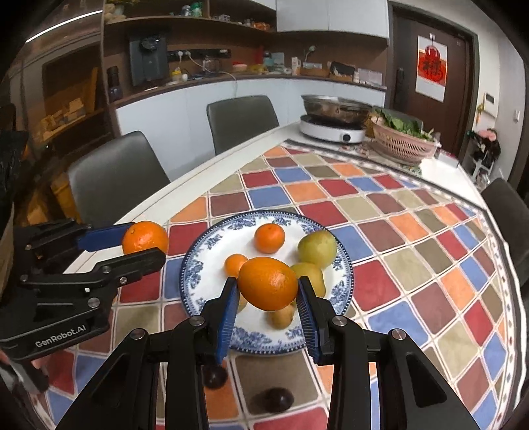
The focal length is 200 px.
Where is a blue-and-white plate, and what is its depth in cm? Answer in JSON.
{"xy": [202, 278], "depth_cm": 24.0}
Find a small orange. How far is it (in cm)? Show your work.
Location: (267, 282)
Opposite edges: (238, 273), (296, 294)
Apparent size = √((296 − 238)² + (294 − 273)²) = 62 px
Real size ≈ 3.3 cm
Depth = focal length × real size / apparent size = 200 × 3.3 / 62 = 10.6 cm
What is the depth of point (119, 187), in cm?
59.6
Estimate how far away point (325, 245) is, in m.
0.23
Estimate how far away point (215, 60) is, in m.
1.13
